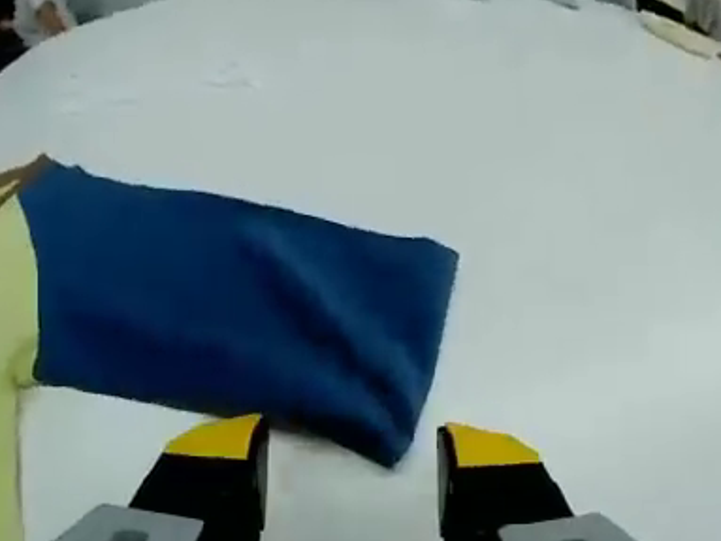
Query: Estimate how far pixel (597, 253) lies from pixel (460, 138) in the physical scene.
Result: 12.5 cm
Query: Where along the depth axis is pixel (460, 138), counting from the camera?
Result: 26.2 cm
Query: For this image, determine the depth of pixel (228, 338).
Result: 15.9 cm
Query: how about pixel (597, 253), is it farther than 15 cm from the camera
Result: yes
